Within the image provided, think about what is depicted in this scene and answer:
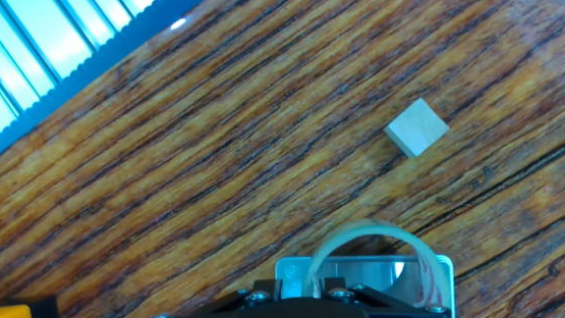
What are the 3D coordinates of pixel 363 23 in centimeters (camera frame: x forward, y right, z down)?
(34.4, 6.1, -10.1)

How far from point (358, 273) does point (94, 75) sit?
250 mm

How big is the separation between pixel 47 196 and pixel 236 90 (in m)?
0.169

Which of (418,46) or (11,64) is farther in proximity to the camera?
(11,64)

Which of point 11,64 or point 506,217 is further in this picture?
point 11,64

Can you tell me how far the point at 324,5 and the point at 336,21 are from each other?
0.015 metres

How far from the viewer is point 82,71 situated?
1.198 feet

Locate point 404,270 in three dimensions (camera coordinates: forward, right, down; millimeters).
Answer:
(323, 87, 80)

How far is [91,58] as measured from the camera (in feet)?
1.196

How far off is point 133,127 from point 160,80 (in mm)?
42

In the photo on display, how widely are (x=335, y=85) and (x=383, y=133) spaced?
0.051 meters

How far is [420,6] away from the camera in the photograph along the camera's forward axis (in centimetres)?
34.0

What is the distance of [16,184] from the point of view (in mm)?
368

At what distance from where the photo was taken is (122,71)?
361 mm

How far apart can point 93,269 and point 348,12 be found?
0.276 meters

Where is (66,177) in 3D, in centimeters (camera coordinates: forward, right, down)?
(36.4, -16.7, 1.5)

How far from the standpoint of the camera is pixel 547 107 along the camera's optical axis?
0.329 m

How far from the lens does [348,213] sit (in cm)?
34.1

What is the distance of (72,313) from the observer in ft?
1.185

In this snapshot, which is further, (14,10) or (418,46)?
(14,10)

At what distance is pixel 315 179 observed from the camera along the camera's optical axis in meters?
0.345
